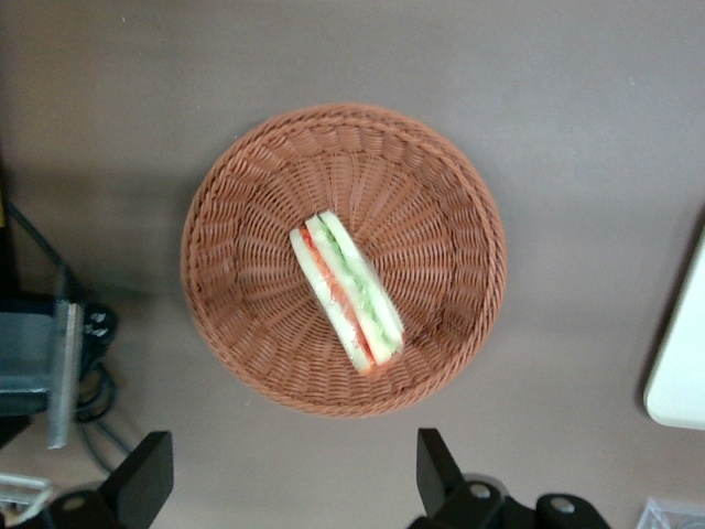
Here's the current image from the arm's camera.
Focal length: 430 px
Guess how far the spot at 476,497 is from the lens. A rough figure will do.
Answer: 0.10 metres.
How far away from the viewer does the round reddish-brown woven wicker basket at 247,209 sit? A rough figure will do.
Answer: 0.41 metres.
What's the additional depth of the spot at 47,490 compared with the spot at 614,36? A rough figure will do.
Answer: 0.13 metres.
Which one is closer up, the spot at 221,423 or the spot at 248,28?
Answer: The spot at 248,28.
